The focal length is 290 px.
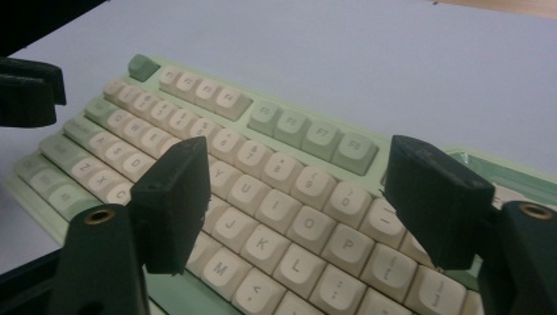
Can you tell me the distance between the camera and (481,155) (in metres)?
0.139

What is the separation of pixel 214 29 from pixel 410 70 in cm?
20.5

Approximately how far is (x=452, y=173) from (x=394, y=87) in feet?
0.537

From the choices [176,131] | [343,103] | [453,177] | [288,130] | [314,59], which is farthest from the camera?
[314,59]

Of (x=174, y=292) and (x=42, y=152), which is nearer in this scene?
(x=174, y=292)

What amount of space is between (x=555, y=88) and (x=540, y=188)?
121mm

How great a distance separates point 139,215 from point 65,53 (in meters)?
0.360

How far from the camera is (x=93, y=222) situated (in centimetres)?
6.1

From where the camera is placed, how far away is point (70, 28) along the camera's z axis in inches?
14.09

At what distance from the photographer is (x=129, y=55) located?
0.989 feet

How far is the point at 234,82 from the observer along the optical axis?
251 millimetres

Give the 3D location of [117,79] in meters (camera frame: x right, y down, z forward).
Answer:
(-0.121, -0.059, 0.214)

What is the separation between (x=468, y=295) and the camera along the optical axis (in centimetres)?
10.5

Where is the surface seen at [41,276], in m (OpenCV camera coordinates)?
(-0.048, 0.024, 0.057)

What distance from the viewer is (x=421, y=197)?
3.26 inches

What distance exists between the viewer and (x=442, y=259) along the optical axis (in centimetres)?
7.6

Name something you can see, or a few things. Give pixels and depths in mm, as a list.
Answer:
- keys (276, 190): 143 mm

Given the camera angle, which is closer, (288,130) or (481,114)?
(288,130)
